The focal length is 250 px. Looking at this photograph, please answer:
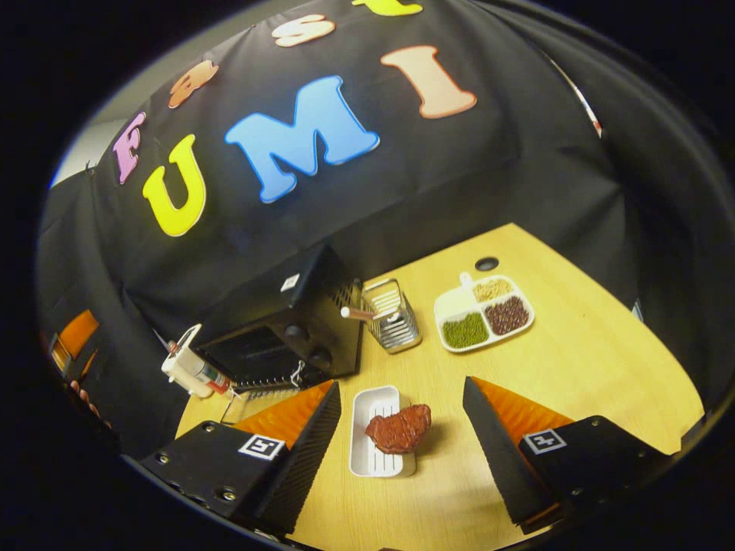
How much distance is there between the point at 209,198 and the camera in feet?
1.83

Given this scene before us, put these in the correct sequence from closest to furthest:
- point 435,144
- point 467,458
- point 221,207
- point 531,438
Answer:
point 531,438, point 467,458, point 435,144, point 221,207

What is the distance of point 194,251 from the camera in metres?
0.63

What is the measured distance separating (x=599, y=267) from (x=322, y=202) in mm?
774

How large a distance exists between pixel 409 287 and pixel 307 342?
0.29 m

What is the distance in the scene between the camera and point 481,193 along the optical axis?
0.53 meters

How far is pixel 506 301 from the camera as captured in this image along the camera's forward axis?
0.35m

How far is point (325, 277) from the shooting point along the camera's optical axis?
1.471ft

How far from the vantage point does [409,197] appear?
1.813 ft

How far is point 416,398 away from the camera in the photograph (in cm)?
30.4

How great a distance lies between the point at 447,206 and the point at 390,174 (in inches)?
6.46

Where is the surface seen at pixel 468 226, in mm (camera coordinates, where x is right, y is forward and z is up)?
(260, 581, 145)

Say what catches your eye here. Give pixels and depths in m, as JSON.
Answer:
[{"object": "wooden table", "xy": [594, 367], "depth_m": 0.181}, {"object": "small white tray", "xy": [374, 451], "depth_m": 0.243}, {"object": "black electric oven", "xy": [279, 321], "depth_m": 0.338}, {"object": "toaster", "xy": [321, 314], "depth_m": 0.380}, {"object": "wooden handle", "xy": [358, 314], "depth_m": 0.338}]

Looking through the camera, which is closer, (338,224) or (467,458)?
(467,458)

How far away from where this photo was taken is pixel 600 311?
0.23 metres

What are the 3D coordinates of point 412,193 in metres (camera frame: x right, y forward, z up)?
(0.103, 0.548, 0.225)

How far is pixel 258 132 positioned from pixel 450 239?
60.7cm

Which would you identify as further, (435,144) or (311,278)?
(435,144)
